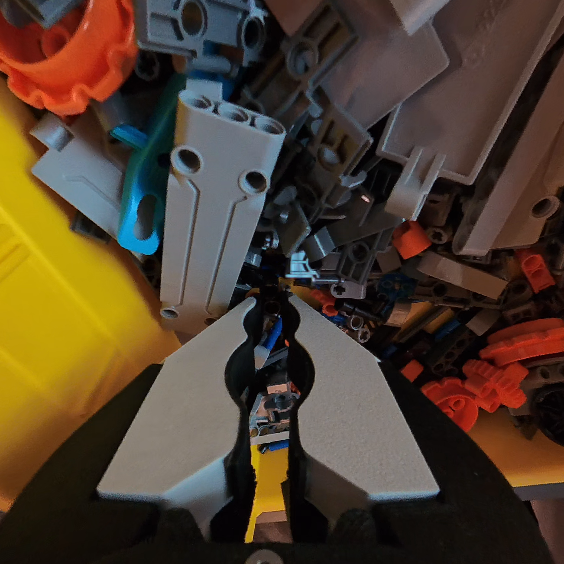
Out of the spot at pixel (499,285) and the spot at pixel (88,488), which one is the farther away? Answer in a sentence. Between the spot at pixel (499,285) and the spot at pixel (88,488), the one lying at greater depth is the spot at pixel (499,285).
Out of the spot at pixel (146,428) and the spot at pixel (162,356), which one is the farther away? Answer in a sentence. Between the spot at pixel (146,428) and the spot at pixel (162,356), the one lying at greater depth is the spot at pixel (162,356).
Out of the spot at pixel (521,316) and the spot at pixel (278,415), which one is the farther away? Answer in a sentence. Between the spot at pixel (521,316) and the spot at pixel (278,415), the one lying at greater depth is the spot at pixel (278,415).
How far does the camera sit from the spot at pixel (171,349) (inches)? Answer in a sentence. The distance between the camera and the spot at pixel (171,349) comes out to 5.7 in.
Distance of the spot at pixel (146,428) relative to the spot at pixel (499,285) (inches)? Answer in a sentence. The distance separating the spot at pixel (499,285) and the spot at pixel (146,428) is roughly 5.3 in.
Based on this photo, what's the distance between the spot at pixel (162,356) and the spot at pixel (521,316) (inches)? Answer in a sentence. Measured point to point, the spot at pixel (162,356) and the spot at pixel (521,316) are 5.9 in apart.
